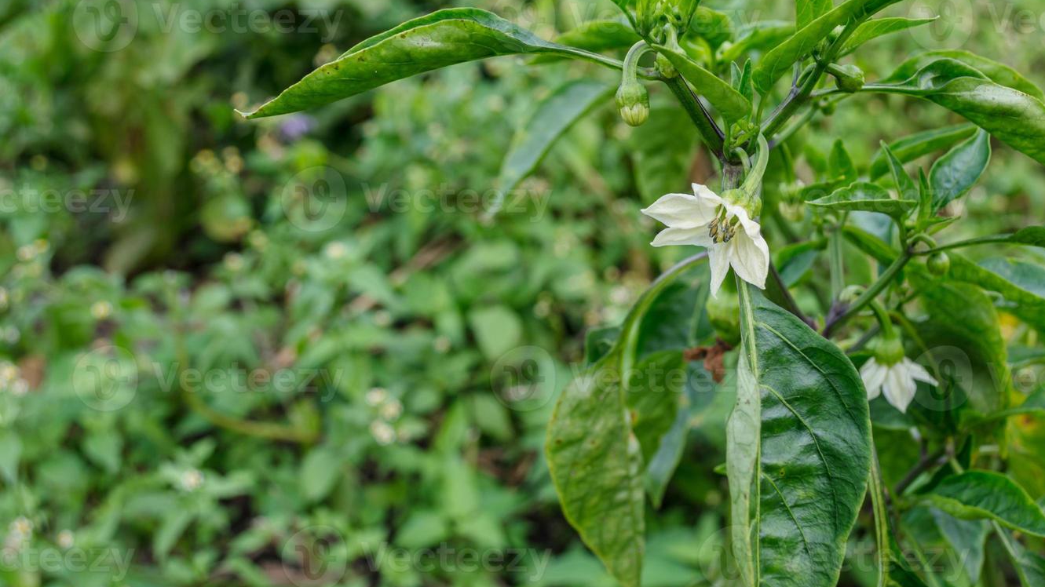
Operator: The narrow pointed leaf at x=411, y=56 is how far from pixel x=578, y=483 (m)? Reply in plain English.
Robot: As the crow flies, pixel x=578, y=483 to the narrow pointed leaf at x=411, y=56 is 0.115 metres.
Operator: Which is nearest the camera out of pixel x=591, y=436 and the narrow pointed leaf at x=411, y=56? Reply in plain English.
Robot: The nearer to the camera, of pixel x=591, y=436 and the narrow pointed leaf at x=411, y=56, is the narrow pointed leaf at x=411, y=56.
Operator: Which is at less depth: pixel x=575, y=415 or pixel x=727, y=239? Reply in plain English.
Robot: Of pixel x=727, y=239 and pixel x=575, y=415, the one nearer the lens is pixel x=727, y=239.
